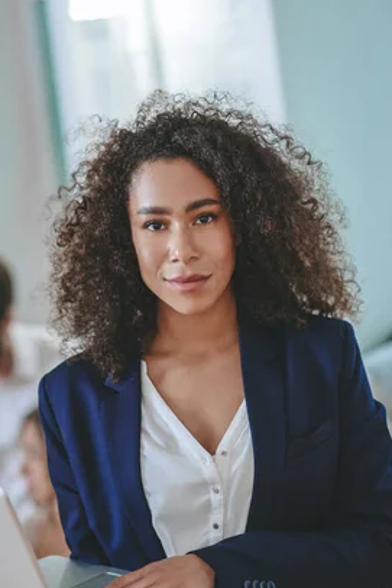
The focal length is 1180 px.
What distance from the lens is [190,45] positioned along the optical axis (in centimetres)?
318

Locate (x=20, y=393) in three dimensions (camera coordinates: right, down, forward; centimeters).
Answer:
(-47, 27, 317)

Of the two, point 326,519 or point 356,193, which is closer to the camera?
point 326,519

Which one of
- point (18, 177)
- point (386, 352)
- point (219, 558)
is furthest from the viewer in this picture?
point (18, 177)

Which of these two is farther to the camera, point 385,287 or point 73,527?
point 385,287

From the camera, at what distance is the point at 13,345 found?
323 centimetres

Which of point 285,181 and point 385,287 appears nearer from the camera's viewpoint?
point 285,181

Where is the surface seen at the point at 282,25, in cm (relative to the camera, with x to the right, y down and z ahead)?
(21, -66, 286)

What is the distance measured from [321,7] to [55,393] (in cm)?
178

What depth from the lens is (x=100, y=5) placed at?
10.4 ft

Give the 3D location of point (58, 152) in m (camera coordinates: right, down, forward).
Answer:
(-0.55, -0.56, 4.66)

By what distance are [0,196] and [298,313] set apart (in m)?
3.39

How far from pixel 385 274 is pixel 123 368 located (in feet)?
5.91

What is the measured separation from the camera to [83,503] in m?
1.51

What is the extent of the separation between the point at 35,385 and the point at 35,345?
269 mm

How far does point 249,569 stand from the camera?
138 cm

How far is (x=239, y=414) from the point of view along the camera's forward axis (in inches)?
57.7

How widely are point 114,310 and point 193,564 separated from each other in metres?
0.35

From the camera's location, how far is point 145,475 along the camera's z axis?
1473 millimetres

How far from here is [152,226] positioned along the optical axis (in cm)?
146

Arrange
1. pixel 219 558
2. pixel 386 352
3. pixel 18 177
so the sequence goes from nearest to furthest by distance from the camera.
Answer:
1. pixel 219 558
2. pixel 386 352
3. pixel 18 177

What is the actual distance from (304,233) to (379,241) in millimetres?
1688

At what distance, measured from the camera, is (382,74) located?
10.6 ft
